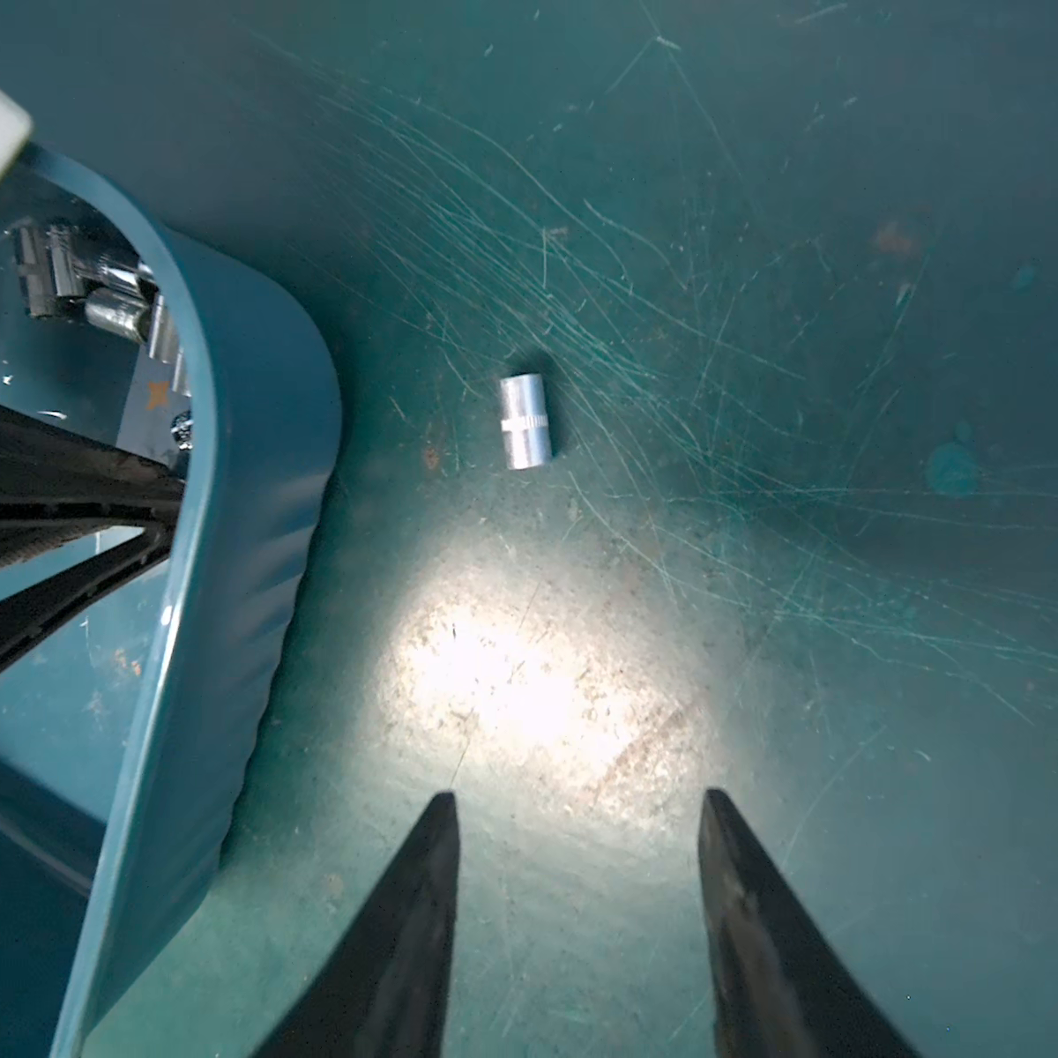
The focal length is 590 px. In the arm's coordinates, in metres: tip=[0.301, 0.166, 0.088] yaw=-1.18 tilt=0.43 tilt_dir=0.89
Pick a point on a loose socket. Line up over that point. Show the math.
Loose socket: at (524, 436)
Going straight down, the gripper lands at: (622, 679)
Gap right in the picture ≈ -0.025 m
Gap up in the picture ≈ 0.065 m
Picture right, in the arm's axes = (cos(yaw), sin(yaw)) = (cos(-1.18), sin(-1.18)) = (0.381, -0.925)
Picture up, in the arm's axes = (-sin(yaw), cos(yaw)) = (0.925, 0.381)
Move = gap right * picture right + gap up * picture up = -0.025 * (0.381, -0.925) + 0.065 * (0.925, 0.381) = (0.051, 0.048) m
Goal = tip + move = (0.301, 0.166) + (0.051, 0.048) = (0.352, 0.214) m
Distance to move = sqrt(0.051^2 + 0.048^2) = 0.070 m
Lined up already (within 0.02 m)? 0.070 >= 0.02, so no
